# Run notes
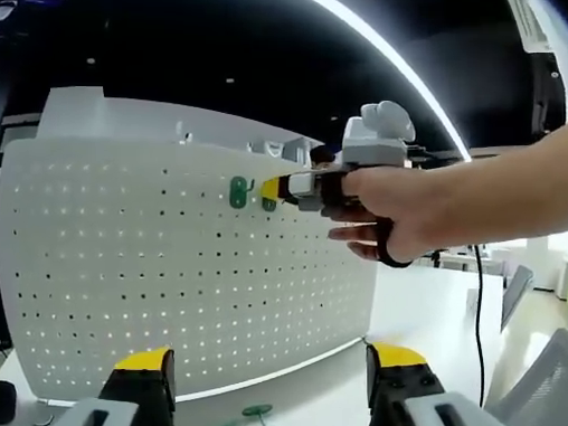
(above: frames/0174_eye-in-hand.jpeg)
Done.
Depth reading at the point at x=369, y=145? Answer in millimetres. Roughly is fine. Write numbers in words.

Two hundred twelve millimetres.

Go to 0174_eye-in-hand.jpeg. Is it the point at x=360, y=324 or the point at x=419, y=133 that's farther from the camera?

The point at x=419, y=133.

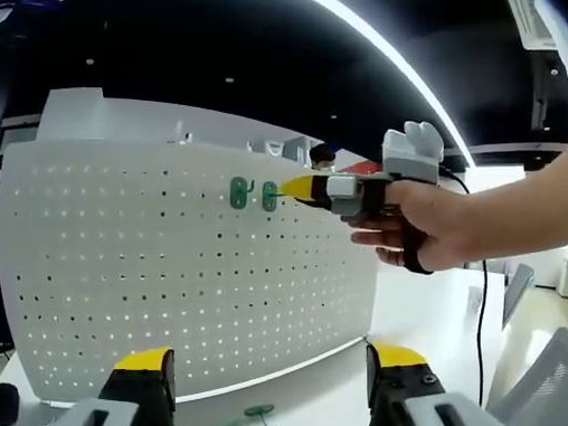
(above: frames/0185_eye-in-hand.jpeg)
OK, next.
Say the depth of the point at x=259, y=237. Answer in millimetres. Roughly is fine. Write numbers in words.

Three hundred forty-two millimetres.

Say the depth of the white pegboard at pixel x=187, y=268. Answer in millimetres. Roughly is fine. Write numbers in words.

Two hundred seventy-six millimetres.

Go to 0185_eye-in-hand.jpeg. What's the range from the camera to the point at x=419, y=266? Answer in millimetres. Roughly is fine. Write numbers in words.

Two hundred twenty-one millimetres.

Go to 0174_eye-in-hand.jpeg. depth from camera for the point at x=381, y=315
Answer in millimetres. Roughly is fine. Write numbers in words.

Six hundred seventy-one millimetres.

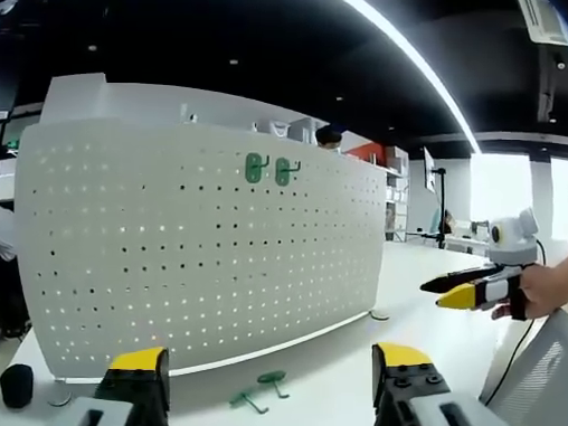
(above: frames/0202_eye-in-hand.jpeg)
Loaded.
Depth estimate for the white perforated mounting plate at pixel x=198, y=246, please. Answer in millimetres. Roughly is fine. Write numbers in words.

Two hundred ninety-nine millimetres.

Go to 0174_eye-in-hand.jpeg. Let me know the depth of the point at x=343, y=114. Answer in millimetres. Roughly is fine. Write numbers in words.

Three thousand two hundred twenty-four millimetres.

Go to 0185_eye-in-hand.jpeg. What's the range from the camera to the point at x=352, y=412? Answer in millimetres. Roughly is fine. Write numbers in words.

Two hundred forty-nine millimetres.

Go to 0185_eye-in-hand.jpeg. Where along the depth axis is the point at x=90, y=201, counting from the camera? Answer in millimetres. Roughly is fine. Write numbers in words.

Two hundred six millimetres.

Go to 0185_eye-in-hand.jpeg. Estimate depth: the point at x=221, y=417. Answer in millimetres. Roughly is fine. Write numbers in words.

Two hundred twenty-nine millimetres.

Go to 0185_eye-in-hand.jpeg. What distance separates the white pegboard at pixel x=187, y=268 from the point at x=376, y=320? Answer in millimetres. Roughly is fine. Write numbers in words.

Five hundred ninety-eight millimetres.

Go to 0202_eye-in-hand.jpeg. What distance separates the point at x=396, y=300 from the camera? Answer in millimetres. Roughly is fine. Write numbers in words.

Six hundred thirty-six millimetres.

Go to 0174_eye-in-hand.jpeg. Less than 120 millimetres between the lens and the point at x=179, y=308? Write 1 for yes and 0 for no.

0

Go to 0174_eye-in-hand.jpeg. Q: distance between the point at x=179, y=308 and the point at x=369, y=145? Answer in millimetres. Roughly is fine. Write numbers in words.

Two hundred ninety-one millimetres.

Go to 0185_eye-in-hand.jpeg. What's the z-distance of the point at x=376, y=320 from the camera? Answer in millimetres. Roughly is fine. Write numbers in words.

Six hundred thirty-two millimetres.

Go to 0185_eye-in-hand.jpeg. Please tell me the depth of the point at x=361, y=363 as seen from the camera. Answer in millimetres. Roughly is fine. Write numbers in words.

Three hundred ninety-two millimetres.

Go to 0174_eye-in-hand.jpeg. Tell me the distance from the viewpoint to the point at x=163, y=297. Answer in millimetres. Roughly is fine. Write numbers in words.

Two hundred fifty-five millimetres.

